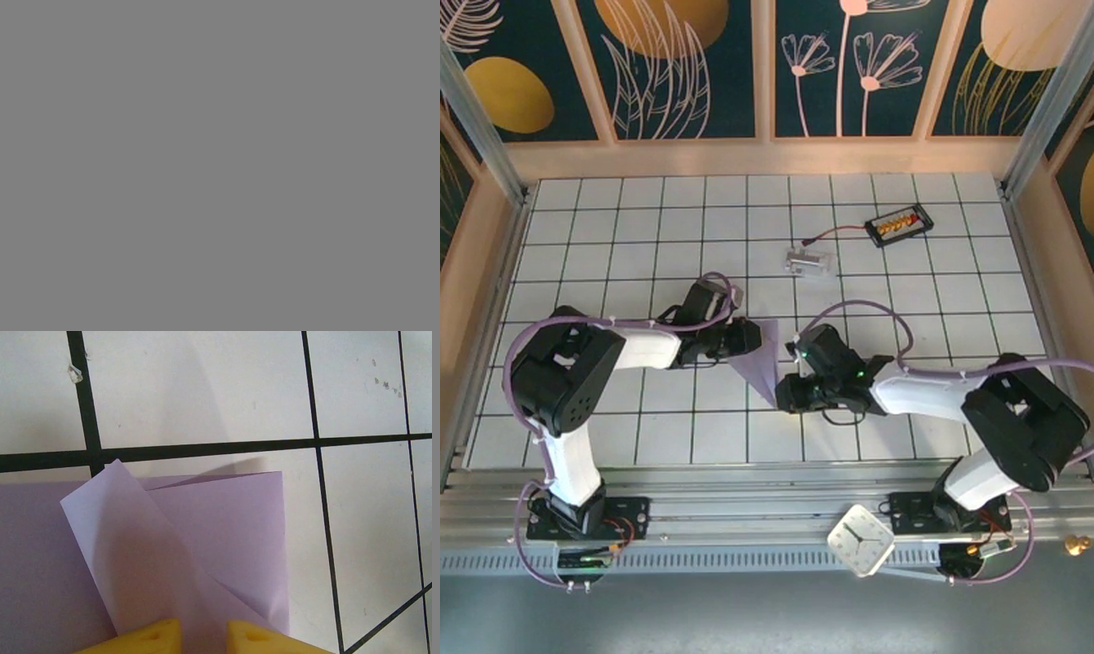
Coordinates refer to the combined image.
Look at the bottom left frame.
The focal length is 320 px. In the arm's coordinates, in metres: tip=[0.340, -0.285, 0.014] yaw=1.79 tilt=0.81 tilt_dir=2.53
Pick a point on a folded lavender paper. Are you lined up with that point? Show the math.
Folded lavender paper: pixel (206, 532)
Where the gripper would land if lowered vertically: (201, 635)
Error right in the image ≈ 0.004 m
Error up in the image ≈ 0.030 m
Image right, in the arm's axes = (cos(yaw), sin(yaw)) = (cos(1.79), sin(1.79)) = (-0.217, 0.976)
Image up, in the arm's axes = (-sin(yaw), cos(yaw)) = (-0.976, -0.217)
Move = error right * image right + error up * image up = 0.004 * (-0.217, 0.976) + 0.030 * (-0.976, -0.217) = (-0.030, -0.003) m
Target = tip + move = (0.340, -0.285) + (-0.030, -0.003) = (0.310, -0.288) m
Length of the move = sqrt((-0.030)^2 + (-0.003)^2) = 0.030 m
Lined up (within 0.02 m)? 0.030 >= 0.02, so no
